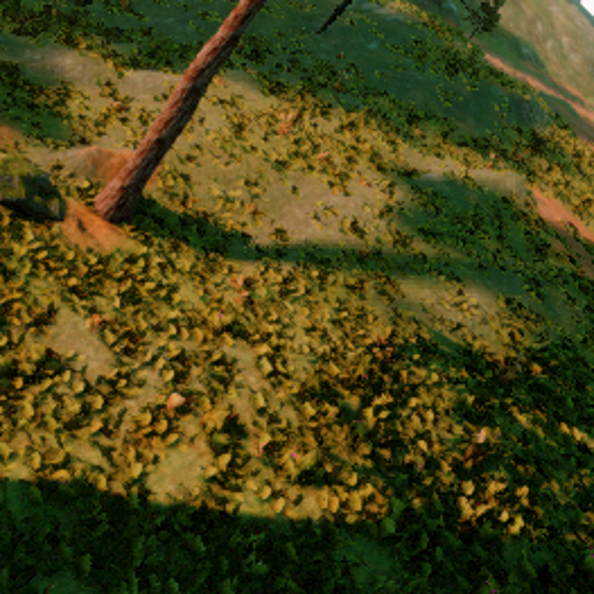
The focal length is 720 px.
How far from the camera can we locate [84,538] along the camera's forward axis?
10.7m

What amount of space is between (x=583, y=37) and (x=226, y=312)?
5653 centimetres

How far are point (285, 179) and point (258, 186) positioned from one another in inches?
33.8

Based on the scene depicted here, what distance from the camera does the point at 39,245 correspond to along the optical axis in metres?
14.7

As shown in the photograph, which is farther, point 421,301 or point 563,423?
point 421,301

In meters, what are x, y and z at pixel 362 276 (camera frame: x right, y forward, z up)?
(1.64, 18.39, 0.64)

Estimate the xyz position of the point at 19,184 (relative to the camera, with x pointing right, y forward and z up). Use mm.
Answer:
(-5744, 14947, 2409)

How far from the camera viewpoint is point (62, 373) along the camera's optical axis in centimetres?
1297

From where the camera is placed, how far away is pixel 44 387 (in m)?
12.6

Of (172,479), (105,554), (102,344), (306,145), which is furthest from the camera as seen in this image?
(306,145)

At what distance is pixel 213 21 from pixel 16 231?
16748 millimetres

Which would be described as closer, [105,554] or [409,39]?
[105,554]

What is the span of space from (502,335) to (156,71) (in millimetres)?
14389

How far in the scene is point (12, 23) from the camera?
23.0 m

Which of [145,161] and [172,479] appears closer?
[172,479]

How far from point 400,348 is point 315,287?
2.60m

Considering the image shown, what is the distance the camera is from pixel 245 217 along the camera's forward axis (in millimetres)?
19174

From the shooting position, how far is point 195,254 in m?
17.3

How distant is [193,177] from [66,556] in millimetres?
10814

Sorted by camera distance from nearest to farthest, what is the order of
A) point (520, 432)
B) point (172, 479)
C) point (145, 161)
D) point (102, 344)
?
point (172, 479) < point (102, 344) < point (520, 432) < point (145, 161)

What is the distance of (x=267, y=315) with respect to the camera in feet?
52.3

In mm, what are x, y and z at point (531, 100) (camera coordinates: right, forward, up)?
(10908, 32102, 9118)

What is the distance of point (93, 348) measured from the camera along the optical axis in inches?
535
